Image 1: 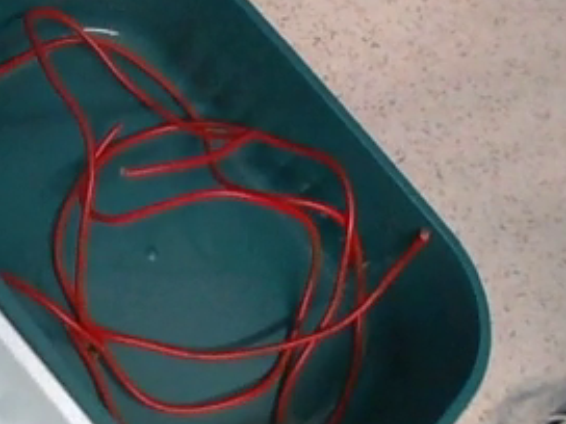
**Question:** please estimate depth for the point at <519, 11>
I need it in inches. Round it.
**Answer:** 21

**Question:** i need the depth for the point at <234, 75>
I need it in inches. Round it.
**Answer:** 14

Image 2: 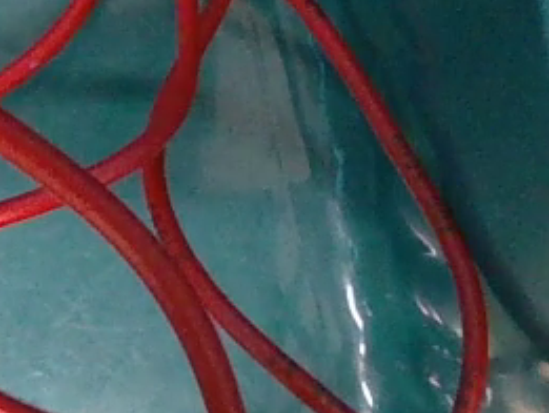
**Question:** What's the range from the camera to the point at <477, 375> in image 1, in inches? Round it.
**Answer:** 13

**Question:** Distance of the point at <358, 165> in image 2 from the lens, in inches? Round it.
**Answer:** 5

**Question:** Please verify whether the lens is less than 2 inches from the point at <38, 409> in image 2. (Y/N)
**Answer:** N

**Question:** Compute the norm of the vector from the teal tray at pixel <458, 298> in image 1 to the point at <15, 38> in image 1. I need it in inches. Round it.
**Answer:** 9

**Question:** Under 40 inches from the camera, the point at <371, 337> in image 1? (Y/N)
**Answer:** Y

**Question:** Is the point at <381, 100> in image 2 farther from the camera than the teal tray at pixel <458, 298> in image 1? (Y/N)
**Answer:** N

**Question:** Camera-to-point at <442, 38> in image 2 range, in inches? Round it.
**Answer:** 4

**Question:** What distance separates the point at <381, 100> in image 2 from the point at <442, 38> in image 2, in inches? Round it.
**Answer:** 1

